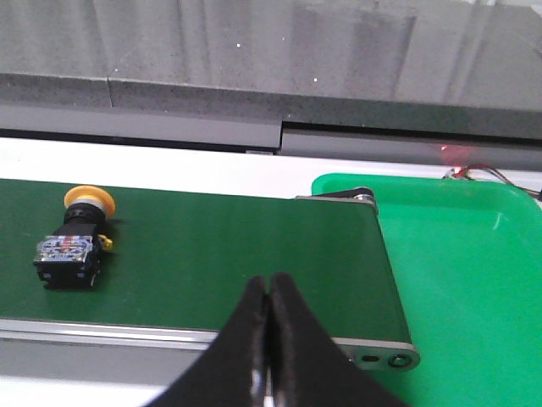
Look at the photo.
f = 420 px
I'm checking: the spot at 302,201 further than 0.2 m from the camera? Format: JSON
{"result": true}
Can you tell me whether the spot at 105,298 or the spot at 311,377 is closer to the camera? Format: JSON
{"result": "spot at 311,377"}
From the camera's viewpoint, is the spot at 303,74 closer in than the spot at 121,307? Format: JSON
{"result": false}
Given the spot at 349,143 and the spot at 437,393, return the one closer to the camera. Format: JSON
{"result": "spot at 437,393"}
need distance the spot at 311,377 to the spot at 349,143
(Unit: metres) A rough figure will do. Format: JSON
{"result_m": 0.54}
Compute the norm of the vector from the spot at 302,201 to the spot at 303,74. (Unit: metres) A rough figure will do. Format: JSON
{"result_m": 0.26}
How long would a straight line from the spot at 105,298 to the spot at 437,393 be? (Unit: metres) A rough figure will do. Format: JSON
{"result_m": 0.26}
